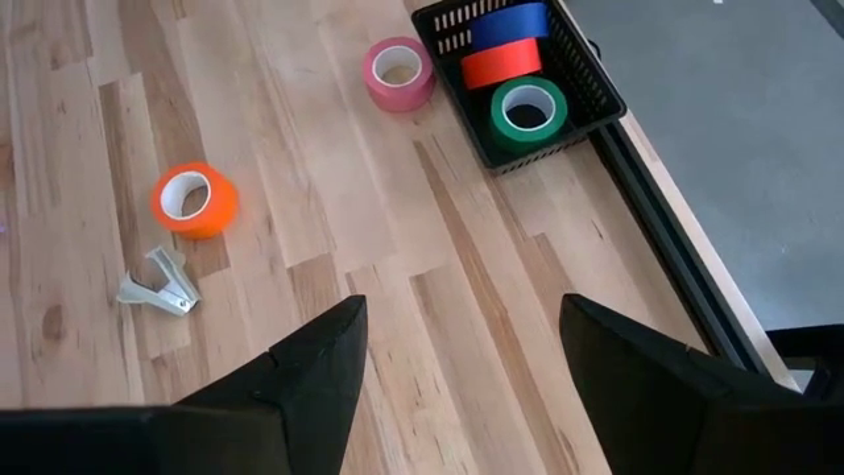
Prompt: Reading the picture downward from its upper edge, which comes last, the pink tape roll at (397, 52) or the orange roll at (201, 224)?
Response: the orange roll

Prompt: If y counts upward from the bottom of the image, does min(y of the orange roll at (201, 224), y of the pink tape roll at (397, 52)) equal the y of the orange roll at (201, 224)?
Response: yes

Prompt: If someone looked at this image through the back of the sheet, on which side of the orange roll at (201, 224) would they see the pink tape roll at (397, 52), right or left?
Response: left

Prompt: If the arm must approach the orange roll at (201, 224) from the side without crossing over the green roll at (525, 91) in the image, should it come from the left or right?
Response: left

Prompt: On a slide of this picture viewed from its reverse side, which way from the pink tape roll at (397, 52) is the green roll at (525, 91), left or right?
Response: left

